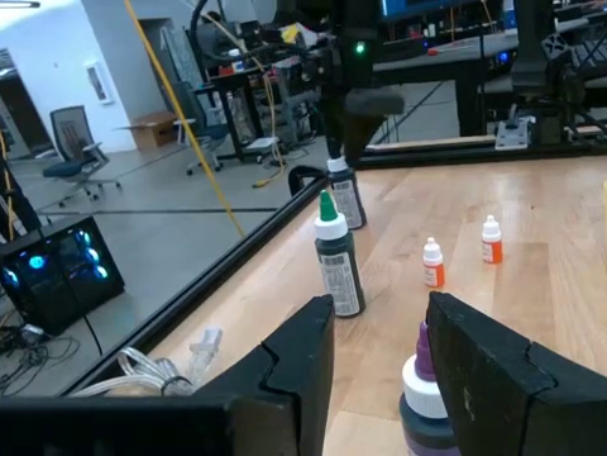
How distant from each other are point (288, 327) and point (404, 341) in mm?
278

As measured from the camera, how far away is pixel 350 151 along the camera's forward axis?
0.478m

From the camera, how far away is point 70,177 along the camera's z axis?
463.4cm

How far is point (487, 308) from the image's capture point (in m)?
0.346

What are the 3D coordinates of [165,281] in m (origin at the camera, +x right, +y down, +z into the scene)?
(-0.783, 0.307, 2.403)

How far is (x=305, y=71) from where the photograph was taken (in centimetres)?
43.6

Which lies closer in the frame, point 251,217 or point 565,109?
point 565,109

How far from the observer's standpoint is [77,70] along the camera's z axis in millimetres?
5185

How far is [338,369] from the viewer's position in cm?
32.7

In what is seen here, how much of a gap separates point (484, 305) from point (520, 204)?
0.221 metres

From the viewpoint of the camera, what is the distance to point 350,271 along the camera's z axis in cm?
36.7

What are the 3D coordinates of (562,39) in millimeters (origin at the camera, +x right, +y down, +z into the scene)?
(396, -289, 592)

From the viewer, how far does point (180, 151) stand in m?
5.606

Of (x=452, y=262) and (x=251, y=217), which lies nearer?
(x=452, y=262)

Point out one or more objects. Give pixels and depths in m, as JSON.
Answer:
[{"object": "purple-topped bottle", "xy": [421, 394], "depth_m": 0.204}]

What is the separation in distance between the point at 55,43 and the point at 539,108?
5878 millimetres

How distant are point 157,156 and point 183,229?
2.762 m

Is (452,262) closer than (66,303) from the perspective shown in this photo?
Yes
